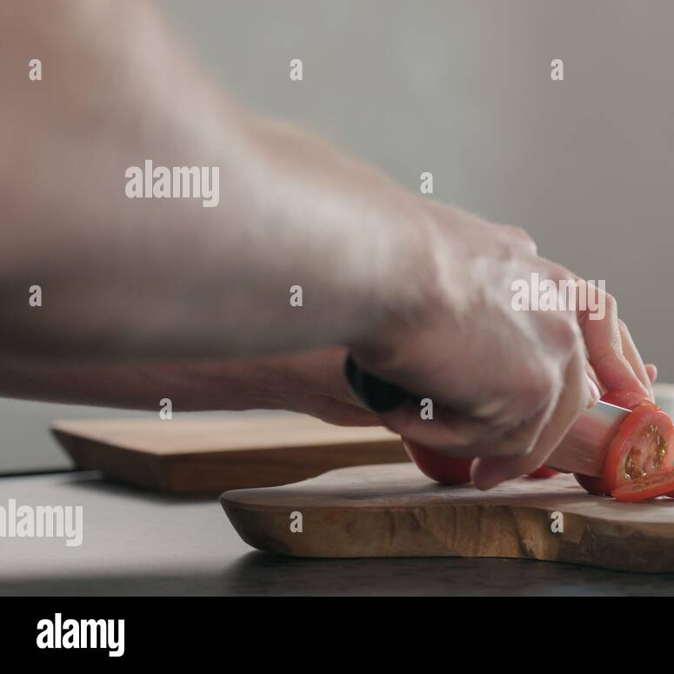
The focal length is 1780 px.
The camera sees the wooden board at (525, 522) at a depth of 38.7 inches.
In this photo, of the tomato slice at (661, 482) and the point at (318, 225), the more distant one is the tomato slice at (661, 482).
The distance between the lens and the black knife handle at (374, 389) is 34.0 inches.
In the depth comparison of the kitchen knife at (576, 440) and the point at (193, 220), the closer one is the point at (193, 220).
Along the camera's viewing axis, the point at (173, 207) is 28.0 inches out.
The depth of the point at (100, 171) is 27.5 inches.
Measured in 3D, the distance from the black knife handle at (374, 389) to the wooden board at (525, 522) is 6.3 inches.
